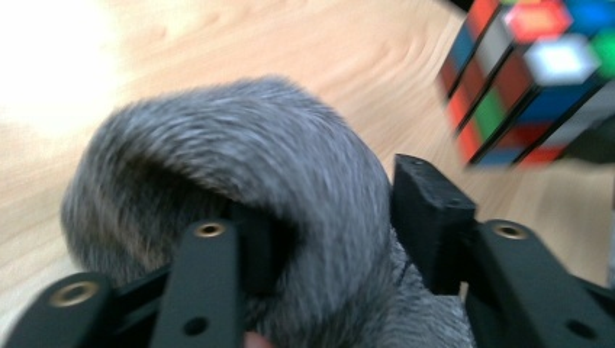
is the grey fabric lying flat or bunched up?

it's bunched up, with a thick fold arching over between the gripper fingers.

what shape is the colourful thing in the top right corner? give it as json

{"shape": "cube"}

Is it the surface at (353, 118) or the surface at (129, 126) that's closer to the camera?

surface at (129, 126)

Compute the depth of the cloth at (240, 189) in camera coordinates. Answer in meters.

0.079

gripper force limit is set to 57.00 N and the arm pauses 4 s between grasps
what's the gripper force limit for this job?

the gripper force limit is 57.00 N.

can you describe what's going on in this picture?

a black gripper is reaching in from the bottom of the view around a fuzzy grey cloth. the cloth is on a light wood-look surface, with a multicoloured puzzle cube partly in view at the top right. the picture is a bit blurry and there's a bright glare at the upper left.

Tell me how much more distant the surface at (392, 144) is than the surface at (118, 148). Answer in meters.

0.145

